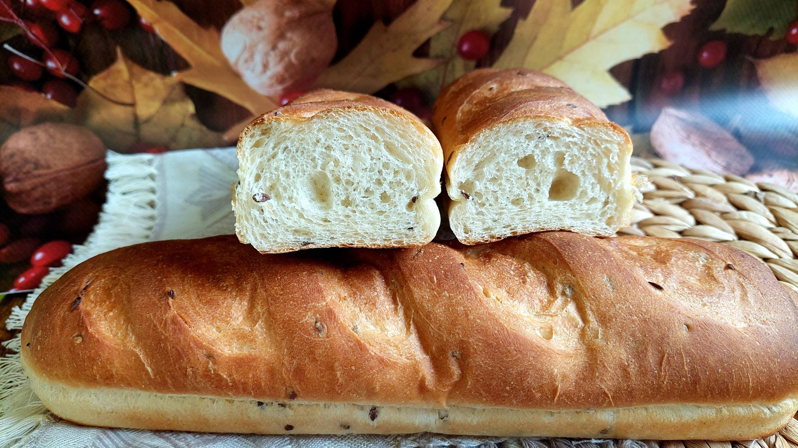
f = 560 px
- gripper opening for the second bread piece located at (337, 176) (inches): 3.1
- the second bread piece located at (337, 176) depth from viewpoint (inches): 8.8
